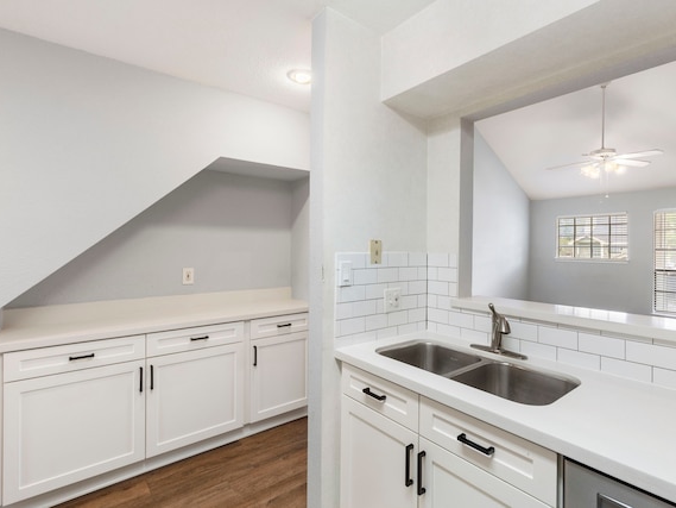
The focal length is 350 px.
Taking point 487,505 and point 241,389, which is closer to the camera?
point 487,505

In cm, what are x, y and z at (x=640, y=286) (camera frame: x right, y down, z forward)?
(539, 57, 592)

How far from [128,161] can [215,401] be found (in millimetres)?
1549

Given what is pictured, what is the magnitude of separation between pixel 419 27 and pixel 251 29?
793 millimetres

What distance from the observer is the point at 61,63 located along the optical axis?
1.84 m

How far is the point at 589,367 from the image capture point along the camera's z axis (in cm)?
130

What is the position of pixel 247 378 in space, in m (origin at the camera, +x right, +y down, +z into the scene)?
(-0.61, 0.85, 2.39)

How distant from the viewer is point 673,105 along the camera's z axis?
374 cm

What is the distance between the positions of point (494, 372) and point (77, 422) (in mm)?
2086

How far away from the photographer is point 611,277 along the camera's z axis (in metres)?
6.27

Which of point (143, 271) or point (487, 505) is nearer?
point (487, 505)

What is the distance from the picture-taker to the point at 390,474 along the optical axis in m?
1.30

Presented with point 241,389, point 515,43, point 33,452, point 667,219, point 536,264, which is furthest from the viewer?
point 536,264

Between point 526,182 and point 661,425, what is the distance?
6550 millimetres

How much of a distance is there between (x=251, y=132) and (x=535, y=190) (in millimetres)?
6300

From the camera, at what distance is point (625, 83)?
3619 mm

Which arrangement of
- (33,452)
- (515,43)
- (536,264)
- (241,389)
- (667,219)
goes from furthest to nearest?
1. (536,264)
2. (667,219)
3. (241,389)
4. (33,452)
5. (515,43)

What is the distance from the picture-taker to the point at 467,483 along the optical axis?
105 centimetres

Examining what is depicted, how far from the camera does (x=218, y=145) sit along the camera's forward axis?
7.52ft

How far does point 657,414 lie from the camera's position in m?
0.94

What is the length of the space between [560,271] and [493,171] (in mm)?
2746

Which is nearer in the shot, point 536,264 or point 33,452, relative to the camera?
point 33,452

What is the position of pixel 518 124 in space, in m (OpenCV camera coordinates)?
(2.56, -1.83, 4.79)
